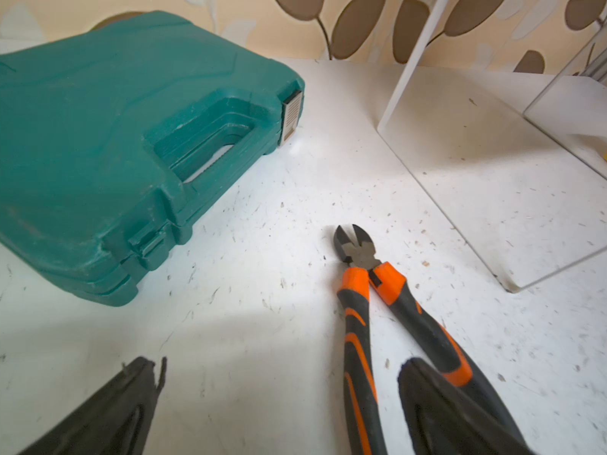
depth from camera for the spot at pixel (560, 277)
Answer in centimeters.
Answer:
The depth is 24.6 cm.
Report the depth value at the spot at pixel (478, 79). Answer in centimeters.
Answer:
Maybe 49.5 cm.
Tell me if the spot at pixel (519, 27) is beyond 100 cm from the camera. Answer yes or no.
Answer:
No
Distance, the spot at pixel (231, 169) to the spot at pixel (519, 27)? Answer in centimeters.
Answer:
The distance is about 68.9 cm.
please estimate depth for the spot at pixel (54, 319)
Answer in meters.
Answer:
I'd estimate 0.133 m.
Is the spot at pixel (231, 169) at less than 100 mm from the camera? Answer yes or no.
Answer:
No
